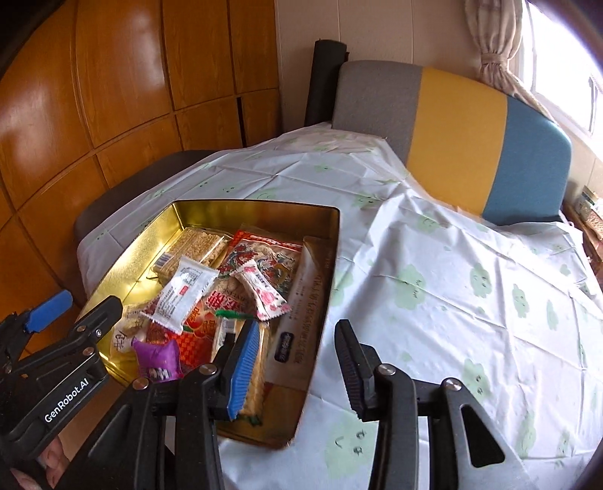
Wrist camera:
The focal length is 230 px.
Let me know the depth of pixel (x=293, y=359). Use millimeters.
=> Roughly 195 mm.
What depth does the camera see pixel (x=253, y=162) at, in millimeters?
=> 549 mm from the camera.
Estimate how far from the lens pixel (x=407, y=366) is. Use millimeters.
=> The camera is 192 mm from pixel (x=407, y=366).
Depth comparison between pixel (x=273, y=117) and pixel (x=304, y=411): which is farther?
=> Farther: pixel (x=273, y=117)
